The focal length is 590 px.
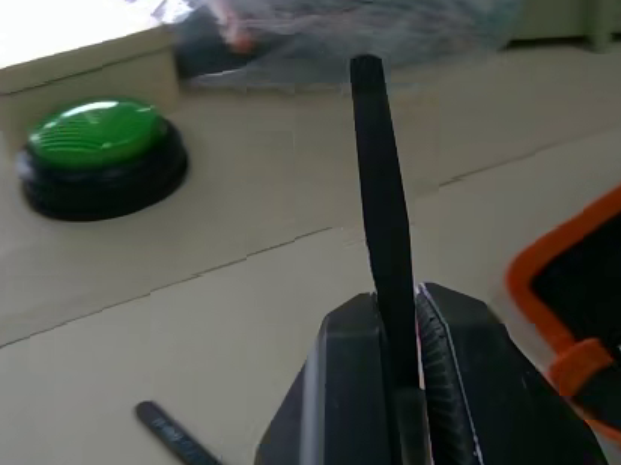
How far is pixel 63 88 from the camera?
291mm

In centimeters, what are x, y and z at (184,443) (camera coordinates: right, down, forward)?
(-3.7, 6.1, 17.3)

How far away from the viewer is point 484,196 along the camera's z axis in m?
0.267

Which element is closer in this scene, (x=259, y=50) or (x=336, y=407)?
(x=336, y=407)

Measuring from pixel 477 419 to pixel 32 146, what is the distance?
0.265 metres

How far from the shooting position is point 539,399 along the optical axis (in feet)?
0.213

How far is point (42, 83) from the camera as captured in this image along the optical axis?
285mm

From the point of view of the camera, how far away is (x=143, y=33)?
29.9 centimetres

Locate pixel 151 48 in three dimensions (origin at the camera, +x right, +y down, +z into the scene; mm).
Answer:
(-79, -91, 301)

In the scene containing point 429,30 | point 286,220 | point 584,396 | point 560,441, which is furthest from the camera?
point 429,30

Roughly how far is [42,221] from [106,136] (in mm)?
47

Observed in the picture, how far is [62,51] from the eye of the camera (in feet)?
0.930

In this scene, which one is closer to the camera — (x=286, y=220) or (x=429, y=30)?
(x=286, y=220)

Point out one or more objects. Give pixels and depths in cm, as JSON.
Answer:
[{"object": "tweezers", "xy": [381, 199], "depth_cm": 9.0}]

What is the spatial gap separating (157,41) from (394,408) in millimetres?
277

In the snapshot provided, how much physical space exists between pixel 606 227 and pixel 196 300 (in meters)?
0.159

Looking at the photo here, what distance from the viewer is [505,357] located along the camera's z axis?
6.9cm

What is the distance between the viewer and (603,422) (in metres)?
0.163
